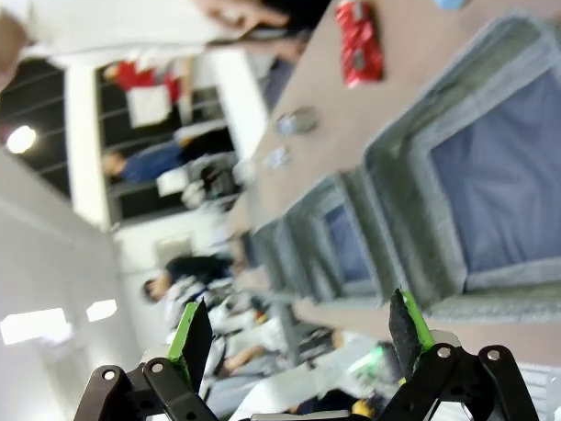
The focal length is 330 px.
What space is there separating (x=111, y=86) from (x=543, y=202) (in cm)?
754.7

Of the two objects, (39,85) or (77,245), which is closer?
(77,245)

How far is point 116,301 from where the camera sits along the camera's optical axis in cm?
487.5

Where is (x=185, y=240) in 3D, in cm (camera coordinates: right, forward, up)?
(-176.8, 612.8, -55.5)

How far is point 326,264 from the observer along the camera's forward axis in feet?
2.413

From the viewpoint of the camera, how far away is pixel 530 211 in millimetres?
271

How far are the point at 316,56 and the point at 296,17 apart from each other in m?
0.131

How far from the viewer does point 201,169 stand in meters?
5.508

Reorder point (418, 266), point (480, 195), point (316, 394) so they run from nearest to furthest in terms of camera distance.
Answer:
1. point (480, 195)
2. point (418, 266)
3. point (316, 394)

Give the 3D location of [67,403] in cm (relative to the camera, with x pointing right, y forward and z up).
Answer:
(-186.0, 216.0, -166.7)

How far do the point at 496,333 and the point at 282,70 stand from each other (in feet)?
9.448

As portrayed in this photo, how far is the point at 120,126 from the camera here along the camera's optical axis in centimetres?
616.6

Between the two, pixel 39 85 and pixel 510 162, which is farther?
pixel 39 85

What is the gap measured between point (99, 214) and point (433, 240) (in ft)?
19.825

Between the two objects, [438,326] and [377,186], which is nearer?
[377,186]

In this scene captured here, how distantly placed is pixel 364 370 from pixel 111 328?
175.28 inches

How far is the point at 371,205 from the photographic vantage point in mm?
486

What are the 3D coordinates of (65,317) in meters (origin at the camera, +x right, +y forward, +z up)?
(-2.221, 2.861, -1.095)

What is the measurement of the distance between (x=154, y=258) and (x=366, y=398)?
554.4 cm

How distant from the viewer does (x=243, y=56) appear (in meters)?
1.527

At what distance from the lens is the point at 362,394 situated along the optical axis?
94.1 cm

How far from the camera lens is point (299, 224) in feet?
2.454

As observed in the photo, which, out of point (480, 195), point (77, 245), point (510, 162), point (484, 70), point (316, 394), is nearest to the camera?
point (484, 70)
